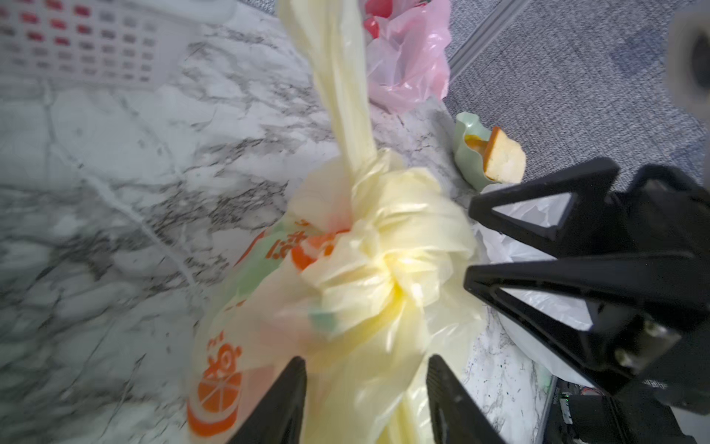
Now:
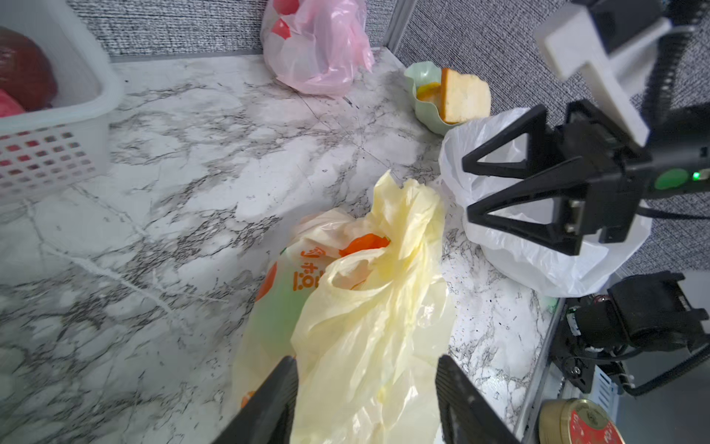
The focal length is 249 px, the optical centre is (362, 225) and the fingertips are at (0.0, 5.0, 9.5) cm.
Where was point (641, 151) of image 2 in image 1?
out of view
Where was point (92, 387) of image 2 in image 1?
[68, 361]
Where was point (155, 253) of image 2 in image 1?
[190, 206]
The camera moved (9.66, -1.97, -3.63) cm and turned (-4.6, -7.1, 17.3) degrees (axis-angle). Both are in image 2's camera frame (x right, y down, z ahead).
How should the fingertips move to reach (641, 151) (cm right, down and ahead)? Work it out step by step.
Match in image 1: out of view, so can't triangulate
Depth by eye ≈ 14.9 cm
Right of the camera ≈ 16.8 cm
Down from the camera ≈ -4.2 cm
From the fingertips = (right, down, depth) - fingertips = (16.8, -4.2, 14.9) - (0.0, 5.0, 9.5) = (16.8, -9.2, 5.4) cm
If I closed now, would that point be between the fingertips? no
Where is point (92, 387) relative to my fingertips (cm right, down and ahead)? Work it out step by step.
Match in image 1: (68, 361)
Lens distortion: small
Corrected for the turn = (68, 361) rotated by (4.6, 7.1, -17.3) degrees = (184, 387)
Parallax in x = 184 - 92 = 92 px
Pixels from centre = 184 - 362 = -178 px
Depth = (focal length · move right - pixels from centre · move ahead) / parallax = (249 · 9.66 - (-178) · (-3.63)) / 92 = (2405.34 - 646.14) / 92 = 1759.2 / 92 = 19.1 cm
Right of the camera ≈ -20.9 cm
Down from the camera ≈ 11.6 cm
From the fingertips = (right, down, depth) - fingertips = (-20.9, 11.6, 19.1) - (0.0, 5.0, 9.5) = (-20.9, 6.6, 9.6) cm
If I closed now, would that point be between the fingertips? no
